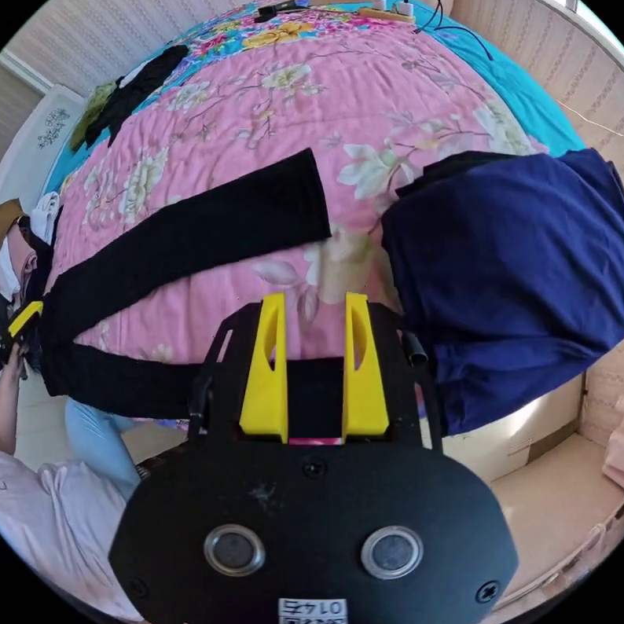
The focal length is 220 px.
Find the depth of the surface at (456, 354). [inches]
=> 6.3
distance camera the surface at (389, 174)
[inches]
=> 9.7
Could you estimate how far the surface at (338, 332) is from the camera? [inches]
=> 10.1
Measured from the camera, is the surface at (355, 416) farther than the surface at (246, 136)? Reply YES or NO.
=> NO.
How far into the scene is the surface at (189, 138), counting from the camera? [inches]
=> 13.2
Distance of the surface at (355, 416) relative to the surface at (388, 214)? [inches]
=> 7.9
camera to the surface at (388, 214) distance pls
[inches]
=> 8.0
